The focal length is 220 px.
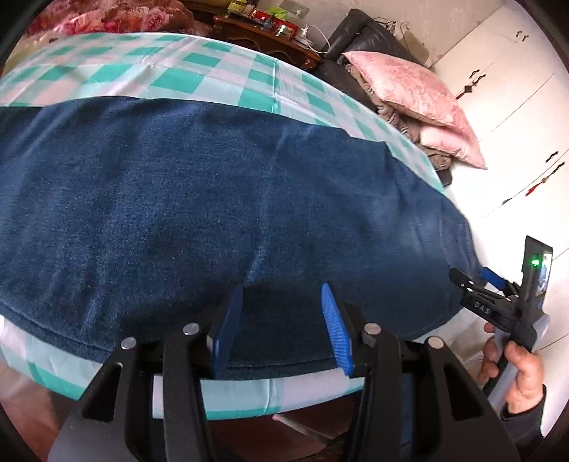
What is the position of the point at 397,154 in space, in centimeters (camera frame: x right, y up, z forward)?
(26.3, 18.4, 43.4)

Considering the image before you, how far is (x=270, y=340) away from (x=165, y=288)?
2.63 inches

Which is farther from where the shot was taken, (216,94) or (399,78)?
(399,78)

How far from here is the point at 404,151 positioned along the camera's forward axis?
490mm

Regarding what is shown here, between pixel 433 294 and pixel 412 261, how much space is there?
0.191 ft

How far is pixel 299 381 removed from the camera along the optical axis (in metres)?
0.12

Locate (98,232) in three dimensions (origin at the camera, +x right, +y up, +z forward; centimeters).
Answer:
(-11.1, 0.1, 9.7)

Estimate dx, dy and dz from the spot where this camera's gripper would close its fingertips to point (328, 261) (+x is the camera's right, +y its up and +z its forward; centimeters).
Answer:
(3.5, 1.4, 3.7)

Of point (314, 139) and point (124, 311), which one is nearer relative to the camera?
point (124, 311)

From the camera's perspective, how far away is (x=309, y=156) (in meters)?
0.21

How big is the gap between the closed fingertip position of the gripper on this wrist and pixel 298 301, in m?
0.02

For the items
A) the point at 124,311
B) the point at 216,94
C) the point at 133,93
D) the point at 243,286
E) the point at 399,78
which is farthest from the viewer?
the point at 399,78

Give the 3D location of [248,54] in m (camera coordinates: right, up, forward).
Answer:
(-0.075, 0.382, 0.347)

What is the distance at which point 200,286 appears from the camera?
0.12 m

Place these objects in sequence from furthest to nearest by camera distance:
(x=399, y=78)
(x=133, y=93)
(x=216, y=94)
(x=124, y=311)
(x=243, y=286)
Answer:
(x=399, y=78)
(x=216, y=94)
(x=133, y=93)
(x=243, y=286)
(x=124, y=311)

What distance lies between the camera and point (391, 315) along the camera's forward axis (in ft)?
0.57

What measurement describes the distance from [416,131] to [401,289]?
0.95 m

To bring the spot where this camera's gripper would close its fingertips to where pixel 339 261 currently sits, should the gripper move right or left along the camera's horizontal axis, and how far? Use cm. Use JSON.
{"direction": "right", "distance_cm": 4.5}

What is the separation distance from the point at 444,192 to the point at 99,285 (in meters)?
0.76

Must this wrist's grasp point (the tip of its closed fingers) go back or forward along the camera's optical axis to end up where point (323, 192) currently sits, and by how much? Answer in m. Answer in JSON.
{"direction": "forward", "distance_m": 0.069}

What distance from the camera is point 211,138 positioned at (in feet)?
0.54

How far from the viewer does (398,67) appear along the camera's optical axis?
0.65 m

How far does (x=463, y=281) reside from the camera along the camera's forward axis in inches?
7.88

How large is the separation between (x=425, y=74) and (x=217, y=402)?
1233mm

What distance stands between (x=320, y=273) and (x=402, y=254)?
127mm

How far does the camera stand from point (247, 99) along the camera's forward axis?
24.0 centimetres

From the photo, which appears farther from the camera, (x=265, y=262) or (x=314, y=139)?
(x=314, y=139)
